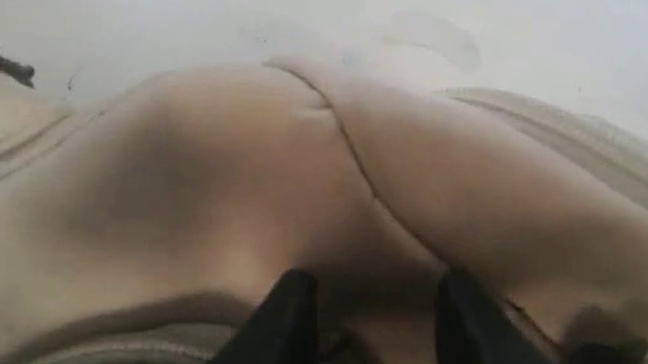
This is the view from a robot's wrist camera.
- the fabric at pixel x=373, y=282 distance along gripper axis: 5 millimetres
